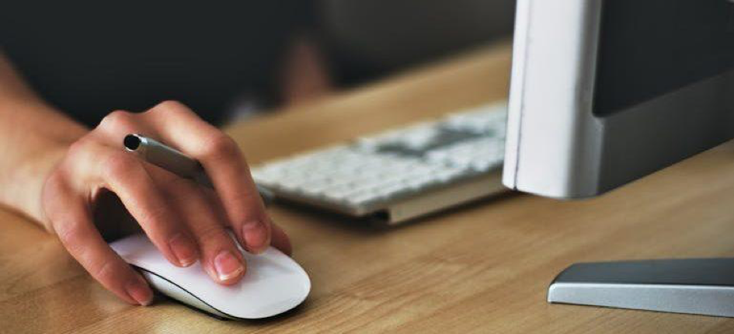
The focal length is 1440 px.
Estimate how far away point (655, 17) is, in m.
0.62
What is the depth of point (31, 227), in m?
0.82
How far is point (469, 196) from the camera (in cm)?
83.4
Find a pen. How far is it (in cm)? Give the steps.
Location: (175, 161)
Edge pixels: (123, 140), (272, 200)
Size in the image = sqrt((272 - 123)^2 + (200 - 140)^2) = 161 px
Real size ≈ 7.8 cm
Depth = focal length * real size / size in the image = 1440 * 7.8 / 161 = 69.8 cm
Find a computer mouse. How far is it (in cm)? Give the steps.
Location: (213, 297)
Edge pixels: (109, 245), (307, 294)
Size in the image = sqrt((307 - 109)^2 + (294 - 245)^2) = 204 px
Real size ≈ 9.6 cm
Depth = focal length * real size / size in the image = 1440 * 9.6 / 204 = 67.8 cm
